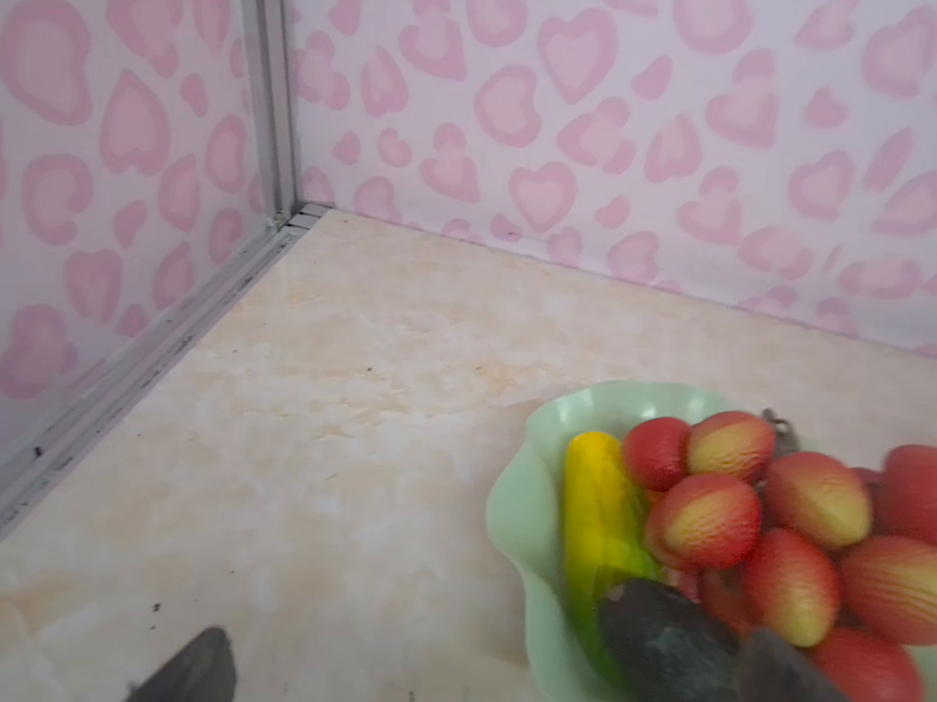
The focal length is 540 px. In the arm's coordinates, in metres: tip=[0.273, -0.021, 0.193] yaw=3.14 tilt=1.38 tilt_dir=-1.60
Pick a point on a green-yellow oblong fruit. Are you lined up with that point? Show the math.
Green-yellow oblong fruit: at (605, 554)
Going straight down, the gripper lands: below the picture
Offset right in the picture ≈ 0.087 m
Offset up in the picture ≈ 0.115 m
Picture right, in the arm's axes = (cos(yaw), sin(yaw)) = (cos(3.14), sin(3.14)) = (-1.000, 0.002)
Picture up, in the arm's axes = (-sin(yaw), cos(yaw)) = (-0.002, -1.000)
Move = offset right × picture right + offset up × picture up = 0.087 × (-1.000, 0.002) + 0.115 × (-0.002, -1.000) = (-0.087, -0.115) m
New position = tip + move = (0.273, -0.021) + (-0.087, -0.115) = (0.186, -0.136) m
Distance to move = √((-0.087)² + (-0.115)²) = 0.144 m
Lined up (within 0.02 m)? 0.144 ≥ 0.02, so no
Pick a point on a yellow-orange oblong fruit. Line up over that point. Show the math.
Yellow-orange oblong fruit: at (908, 590)
Going straight down, the gripper lands: below the picture
Offset right in the picture ≈ 0.171 m
Offset up in the picture ≈ 0.061 m
Picture right, in the arm's axes = (cos(yaw), sin(yaw)) = (cos(3.14), sin(3.14)) = (-1.000, 0.002)
Picture up, in the arm's axes = (-sin(yaw), cos(yaw)) = (-0.002, -1.000)
Move = offset right × picture right + offset up × picture up = 0.171 × (-1.000, 0.002) + 0.061 × (-0.002, -1.000) = (-0.171, -0.061) m
New position = tip + move = (0.273, -0.021) + (-0.171, -0.061) = (0.102, -0.082) m
Distance to move = √((-0.171)² + (-0.061)²) = 0.182 m
Lined up already (within 0.02 m)? 0.182 ≥ 0.02, so no
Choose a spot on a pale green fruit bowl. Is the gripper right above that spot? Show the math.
Pale green fruit bowl: at (605, 408)
Going straight down, the gripper lands: below the picture
Offset right in the picture ≈ 0.102 m
Offset up in the picture ≈ 0.207 m
Picture right, in the arm's axes = (cos(yaw), sin(yaw)) = (cos(3.14), sin(3.14)) = (-1.000, 0.002)
Picture up, in the arm's axes = (-sin(yaw), cos(yaw)) = (-0.002, -1.000)
Move = offset right × picture right + offset up × picture up = 0.102 × (-1.000, 0.002) + 0.207 × (-0.002, -1.000) = (-0.102, -0.207) m
New position = tip + move = (0.273, -0.021) + (-0.102, -0.207) = (0.171, -0.228) m
Distance to move = √((-0.102)² + (-0.207)²) = 0.231 m
Lined up (within 0.02 m)? 0.231 ≥ 0.02, so no
